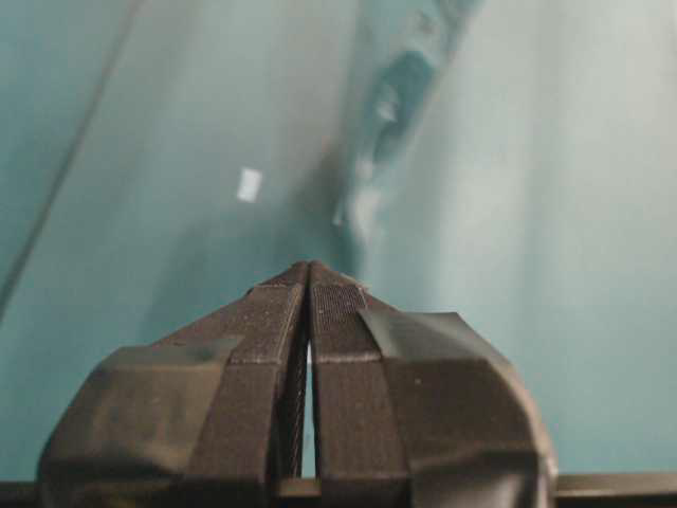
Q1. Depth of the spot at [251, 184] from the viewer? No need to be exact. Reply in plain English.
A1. 339 millimeters, roughly.

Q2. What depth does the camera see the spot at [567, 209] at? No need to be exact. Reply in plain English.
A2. Depth: 367 millimeters.

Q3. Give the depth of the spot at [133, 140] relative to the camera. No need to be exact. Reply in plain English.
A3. The spot at [133, 140] sits about 340 millimeters away.

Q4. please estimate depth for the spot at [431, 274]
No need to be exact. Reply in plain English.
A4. Roughly 330 millimeters from the viewpoint.

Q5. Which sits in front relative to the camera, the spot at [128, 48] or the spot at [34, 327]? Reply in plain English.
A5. I'd say the spot at [34, 327].

